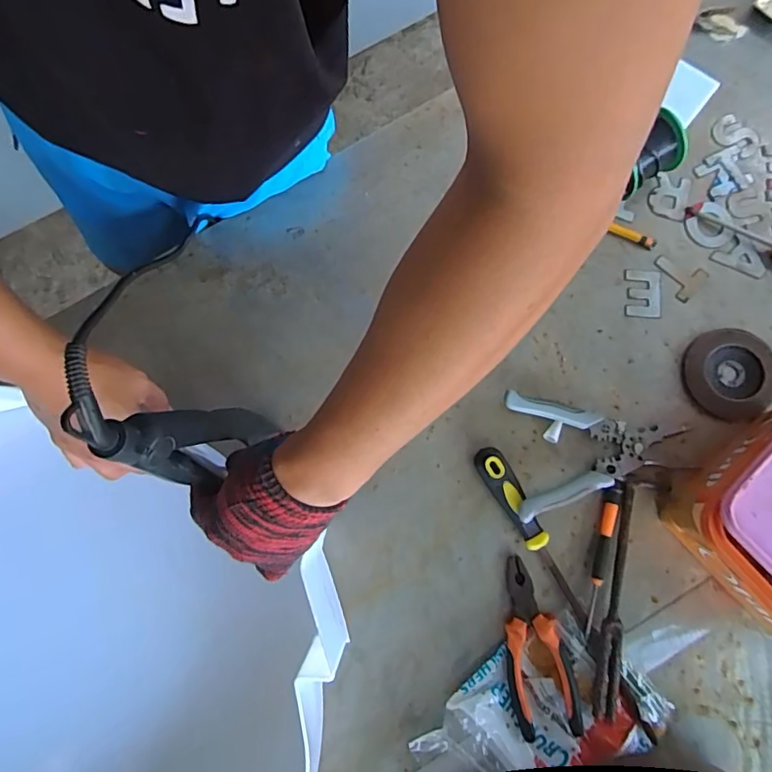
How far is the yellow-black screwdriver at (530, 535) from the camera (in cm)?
51.5
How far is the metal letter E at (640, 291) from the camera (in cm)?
56.7
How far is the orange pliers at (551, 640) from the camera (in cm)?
49.3
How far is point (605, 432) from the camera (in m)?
0.51
